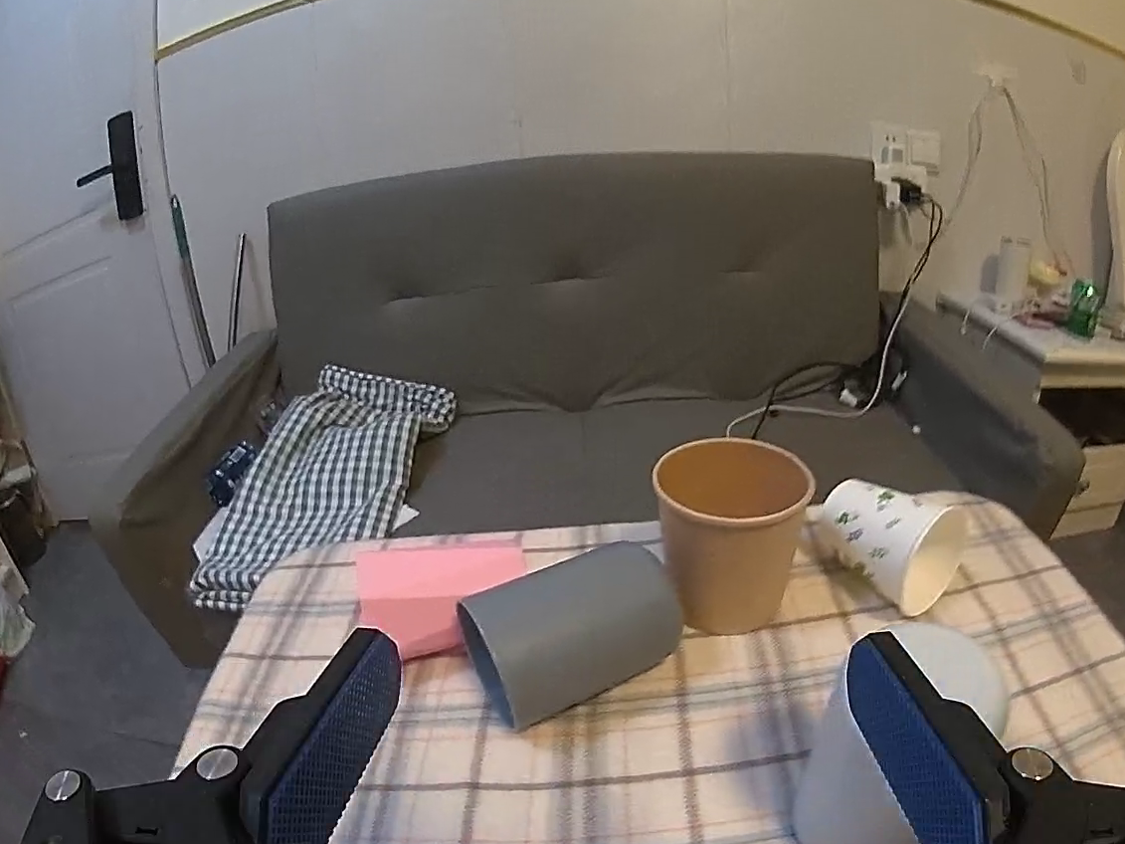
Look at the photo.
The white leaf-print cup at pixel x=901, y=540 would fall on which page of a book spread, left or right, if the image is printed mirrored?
left
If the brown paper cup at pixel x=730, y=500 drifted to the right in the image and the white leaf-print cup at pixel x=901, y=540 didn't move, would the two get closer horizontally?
yes
